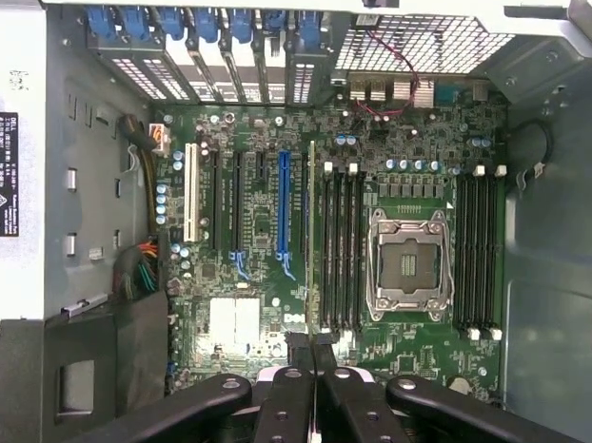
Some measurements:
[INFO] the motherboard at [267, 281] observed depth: 13.4 inches
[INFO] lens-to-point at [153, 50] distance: 9.2 inches
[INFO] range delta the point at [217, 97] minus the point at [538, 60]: 3.0 inches
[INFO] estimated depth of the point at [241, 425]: 3.7 inches
